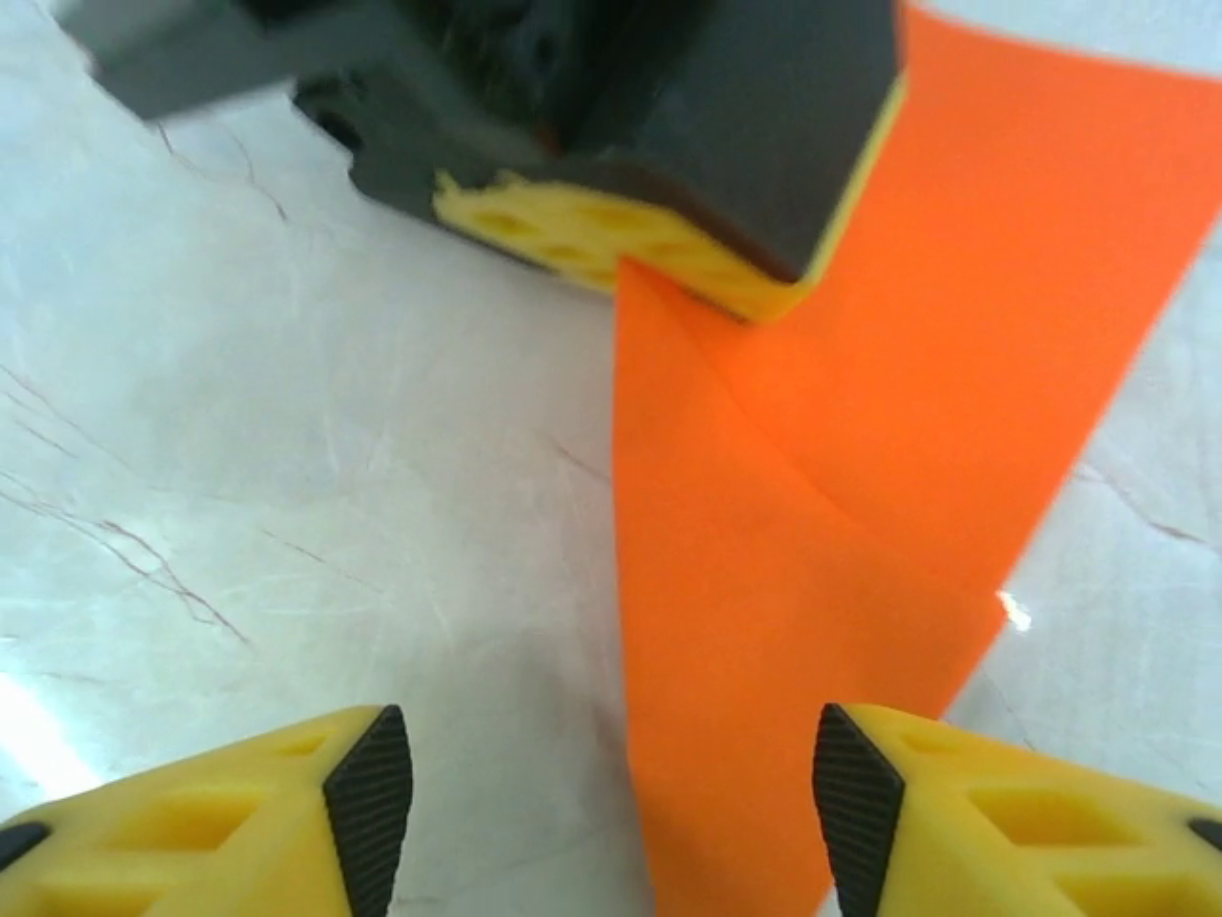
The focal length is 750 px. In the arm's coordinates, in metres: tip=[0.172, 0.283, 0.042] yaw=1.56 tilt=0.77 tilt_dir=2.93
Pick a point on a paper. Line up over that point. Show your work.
Paper: at (860, 478)
Where the gripper would land: (571, 728)
Error right in the image ≈ 0.053 m
Error up in the image ≈ 0.045 m
Image right, in the arm's axes = (cos(yaw), sin(yaw)) = (cos(1.56), sin(1.56)) = (0.011, 1.000)
Image up, in the arm's axes = (-sin(yaw), cos(yaw)) = (-1.000, 0.011)
Move = error right · image right + error up · image up = 0.053 · (0.011, 1.000) + 0.045 · (-1.000, 0.011) = (-0.044, 0.053) m
New position = tip + move = (0.172, 0.283) + (-0.044, 0.053) = (0.128, 0.336) m
Length of the move = √((-0.044)² + 0.053²) = 0.069 m
Lined up before moving (within 0.02 m)? 0.069 ≥ 0.02, so no
